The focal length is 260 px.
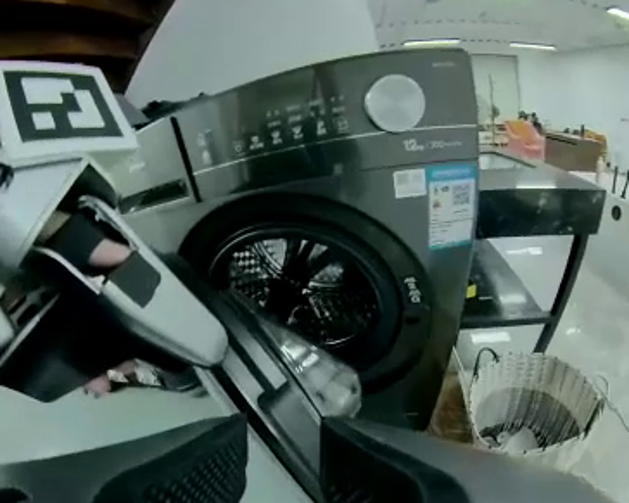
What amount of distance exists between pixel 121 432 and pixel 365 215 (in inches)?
50.70

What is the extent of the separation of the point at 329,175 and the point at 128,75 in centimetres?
230.1

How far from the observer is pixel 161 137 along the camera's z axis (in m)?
0.347

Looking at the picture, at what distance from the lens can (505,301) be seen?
1.059 m

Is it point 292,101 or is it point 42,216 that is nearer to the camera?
point 42,216

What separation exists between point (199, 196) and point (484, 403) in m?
0.992

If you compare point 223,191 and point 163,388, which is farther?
point 163,388

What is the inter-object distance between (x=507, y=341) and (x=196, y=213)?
1238 mm

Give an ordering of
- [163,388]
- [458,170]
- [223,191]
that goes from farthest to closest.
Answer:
[163,388] > [223,191] > [458,170]

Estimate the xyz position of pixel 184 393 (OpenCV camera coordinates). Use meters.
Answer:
(-0.550, 0.602, 0.929)

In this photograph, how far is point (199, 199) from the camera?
1.263 ft

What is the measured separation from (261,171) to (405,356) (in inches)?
16.93

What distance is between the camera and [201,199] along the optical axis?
384 mm

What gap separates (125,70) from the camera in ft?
5.076

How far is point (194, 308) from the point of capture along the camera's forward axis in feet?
0.414

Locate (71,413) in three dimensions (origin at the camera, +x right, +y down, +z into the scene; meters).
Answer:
(-1.239, 0.815, 0.845)

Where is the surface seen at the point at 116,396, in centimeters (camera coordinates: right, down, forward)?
(-93.9, 68.2, 91.9)

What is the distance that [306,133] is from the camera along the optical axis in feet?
1.060

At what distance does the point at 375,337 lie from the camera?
49.1 centimetres

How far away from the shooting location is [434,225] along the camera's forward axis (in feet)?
1.157

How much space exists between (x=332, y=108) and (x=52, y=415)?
1.857 meters

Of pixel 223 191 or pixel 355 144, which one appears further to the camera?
pixel 223 191

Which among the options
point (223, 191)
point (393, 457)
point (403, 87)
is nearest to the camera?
point (393, 457)
